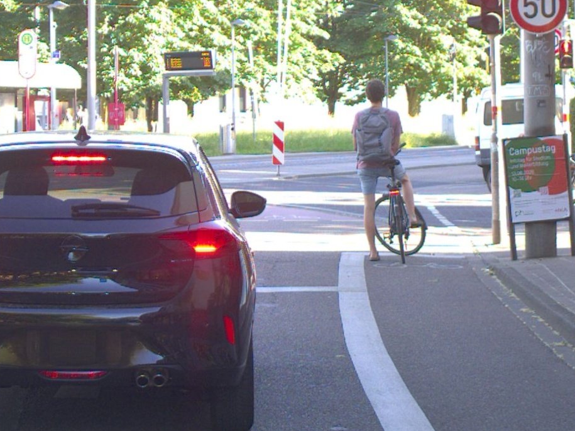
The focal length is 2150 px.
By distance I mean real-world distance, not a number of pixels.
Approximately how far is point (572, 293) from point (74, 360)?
8330mm

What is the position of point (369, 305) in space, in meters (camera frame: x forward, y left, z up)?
(17.37, -0.66, -0.72)

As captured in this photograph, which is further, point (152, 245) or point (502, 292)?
point (502, 292)

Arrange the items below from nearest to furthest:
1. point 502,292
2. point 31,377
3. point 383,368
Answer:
1. point 31,377
2. point 383,368
3. point 502,292

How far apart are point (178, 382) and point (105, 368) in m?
0.50

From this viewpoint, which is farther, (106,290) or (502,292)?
(502,292)

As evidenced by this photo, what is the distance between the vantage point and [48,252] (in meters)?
9.82

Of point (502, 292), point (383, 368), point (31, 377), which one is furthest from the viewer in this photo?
point (502, 292)

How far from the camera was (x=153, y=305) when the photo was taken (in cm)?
974

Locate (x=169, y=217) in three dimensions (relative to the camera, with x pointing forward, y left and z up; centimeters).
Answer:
(987, 54, -1)

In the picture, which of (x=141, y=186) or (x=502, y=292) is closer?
(x=141, y=186)

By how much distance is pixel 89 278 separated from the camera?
32.0 ft

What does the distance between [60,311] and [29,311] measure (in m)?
0.14

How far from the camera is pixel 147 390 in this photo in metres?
10.0

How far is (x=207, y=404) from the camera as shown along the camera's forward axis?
10.3 m

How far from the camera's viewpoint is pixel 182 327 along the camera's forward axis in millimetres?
9778

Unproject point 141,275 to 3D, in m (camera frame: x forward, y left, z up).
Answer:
(9.91, 0.68, -0.27)

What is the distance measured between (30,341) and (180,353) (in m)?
0.68

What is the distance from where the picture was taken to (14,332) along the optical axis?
9.72 metres

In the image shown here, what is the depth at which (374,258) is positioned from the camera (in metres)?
22.7

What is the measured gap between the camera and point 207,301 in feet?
32.0

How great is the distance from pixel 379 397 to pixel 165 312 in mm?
2643

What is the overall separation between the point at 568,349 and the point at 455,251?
10.1m
